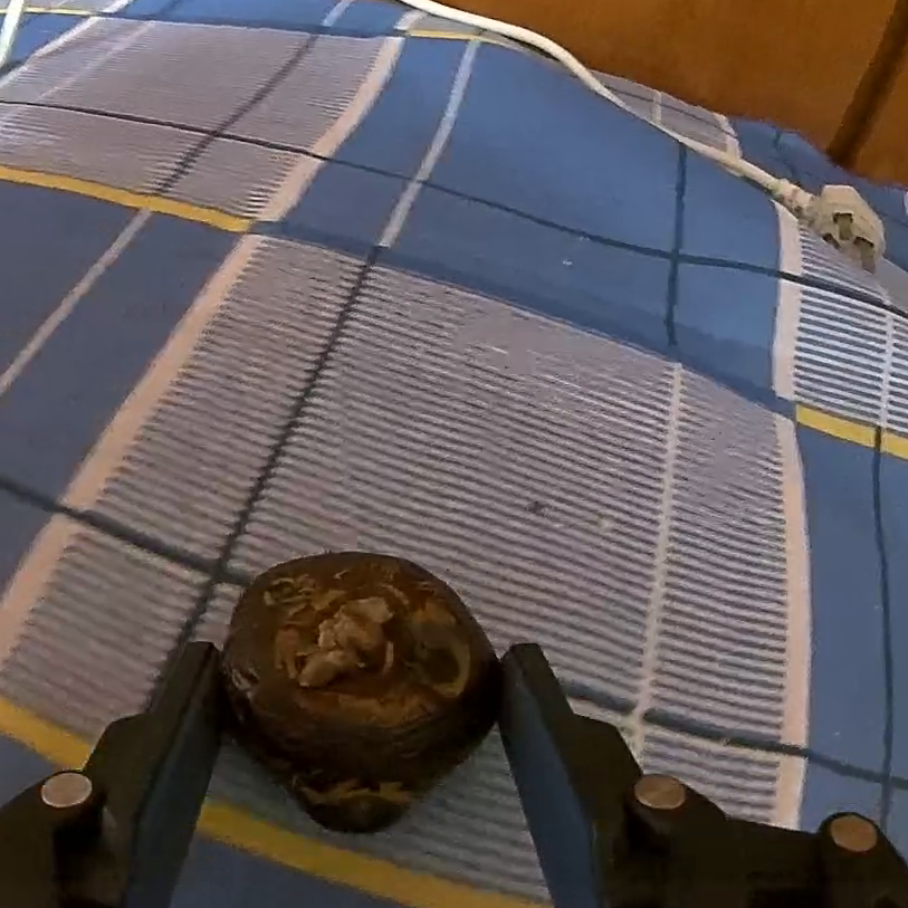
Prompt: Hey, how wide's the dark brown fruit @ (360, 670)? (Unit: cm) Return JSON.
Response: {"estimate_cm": 4.3}

